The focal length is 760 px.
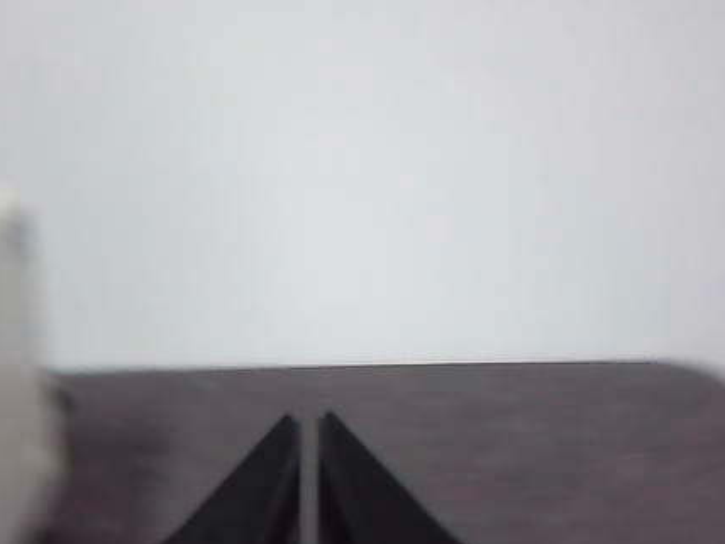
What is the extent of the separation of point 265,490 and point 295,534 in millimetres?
21

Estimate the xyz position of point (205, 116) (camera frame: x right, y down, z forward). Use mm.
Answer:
(-145, -145, 698)

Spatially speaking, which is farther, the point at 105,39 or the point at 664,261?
the point at 664,261

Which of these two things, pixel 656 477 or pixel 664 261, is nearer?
pixel 656 477

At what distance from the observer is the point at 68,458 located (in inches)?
21.51

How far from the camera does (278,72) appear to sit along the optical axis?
0.696m

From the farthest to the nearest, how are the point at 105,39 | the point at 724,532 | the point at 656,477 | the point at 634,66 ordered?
1. the point at 634,66
2. the point at 105,39
3. the point at 656,477
4. the point at 724,532

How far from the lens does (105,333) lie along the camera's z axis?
740 mm

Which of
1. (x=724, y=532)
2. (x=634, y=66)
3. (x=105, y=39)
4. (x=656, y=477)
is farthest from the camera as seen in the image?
(x=634, y=66)

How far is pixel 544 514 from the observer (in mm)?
511

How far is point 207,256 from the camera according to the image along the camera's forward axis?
73.3 cm

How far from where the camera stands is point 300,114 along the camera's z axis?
0.710 m

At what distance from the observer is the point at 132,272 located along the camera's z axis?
728 mm

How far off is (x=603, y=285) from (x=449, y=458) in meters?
0.304

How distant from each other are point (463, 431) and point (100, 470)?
0.928ft

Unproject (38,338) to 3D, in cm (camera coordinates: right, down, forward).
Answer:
(-18.4, 3.8, 42.4)

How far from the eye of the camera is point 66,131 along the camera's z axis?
685mm

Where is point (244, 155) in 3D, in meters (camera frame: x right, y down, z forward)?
(-0.111, -0.111, 0.713)

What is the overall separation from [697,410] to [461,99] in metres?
0.347

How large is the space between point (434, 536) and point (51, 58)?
68.6cm

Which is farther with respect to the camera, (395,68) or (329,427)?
(395,68)

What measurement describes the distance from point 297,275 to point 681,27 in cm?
42.7

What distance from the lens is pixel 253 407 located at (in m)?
0.651
